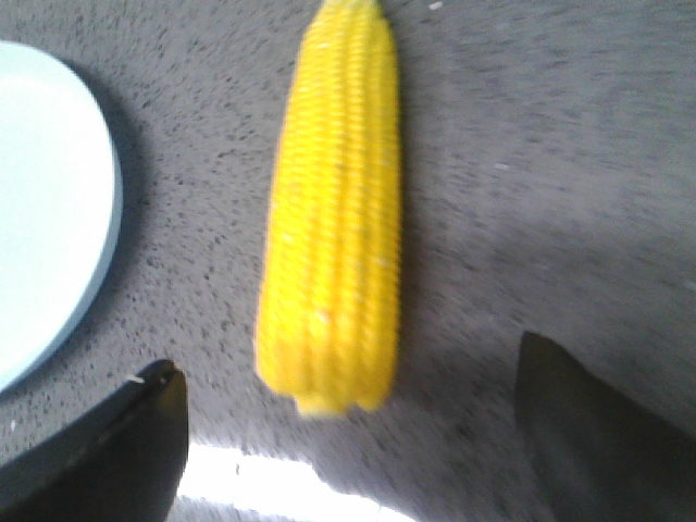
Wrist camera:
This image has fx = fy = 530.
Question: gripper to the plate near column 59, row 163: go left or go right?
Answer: Left, I think.

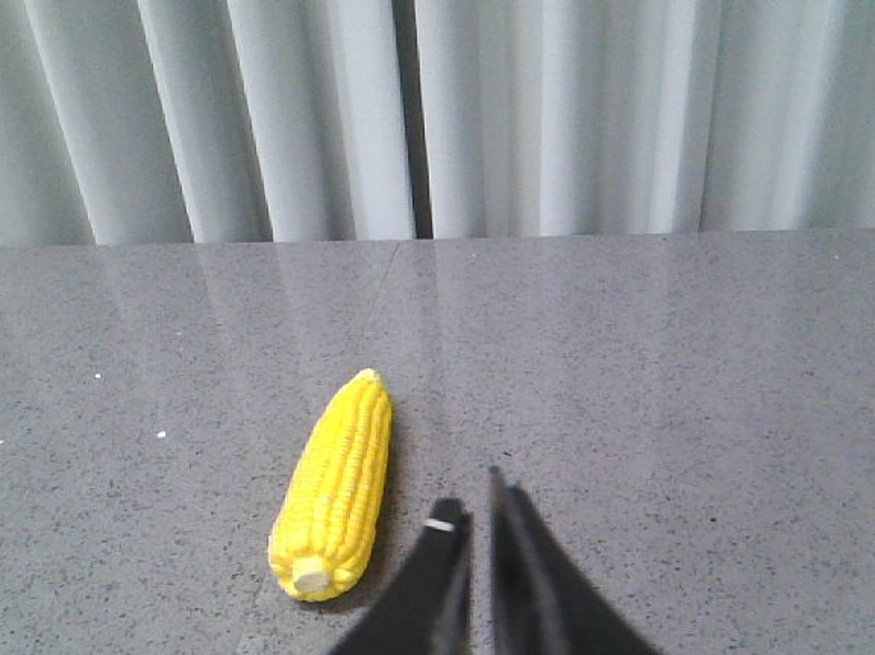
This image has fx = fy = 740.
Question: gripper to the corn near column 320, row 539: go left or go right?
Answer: Left, I think.

